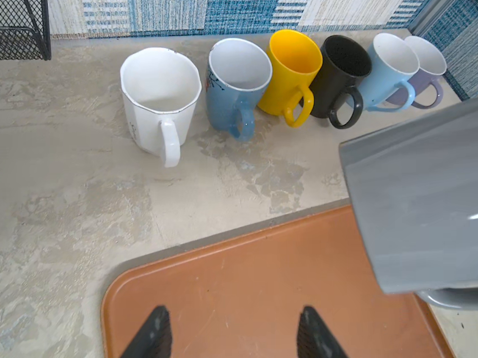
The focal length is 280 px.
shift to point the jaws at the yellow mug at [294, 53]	Right by 9.2 cm, then up by 3.0 cm.
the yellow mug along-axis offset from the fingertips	39.2 cm.
